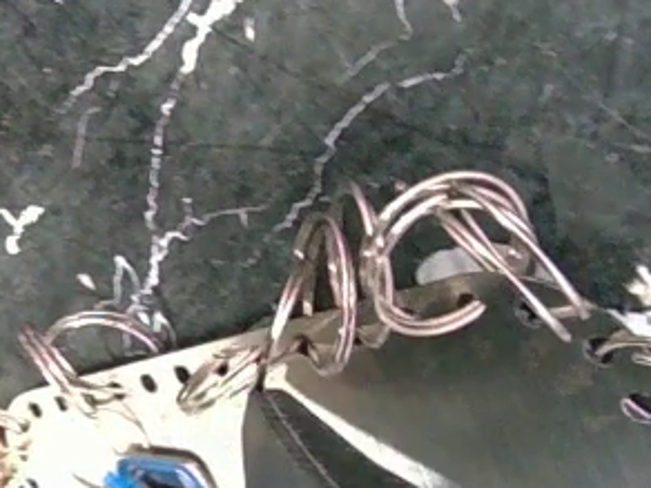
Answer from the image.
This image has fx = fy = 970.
the surface at (578, 96) z distance from camera: 0.130 m
est. distance the surface at (313, 440) to the surface at (250, 88): 0.061 m
the surface at (531, 315) distance from the surface at (600, 166): 0.021 m
